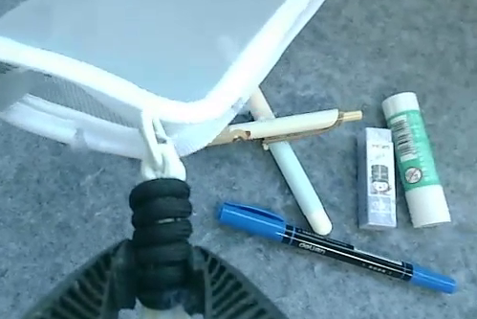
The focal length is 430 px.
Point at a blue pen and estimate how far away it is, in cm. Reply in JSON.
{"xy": [336, 252], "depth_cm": 24.8}
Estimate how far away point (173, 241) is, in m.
0.120
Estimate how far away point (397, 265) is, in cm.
24.5
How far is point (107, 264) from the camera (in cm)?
11.5
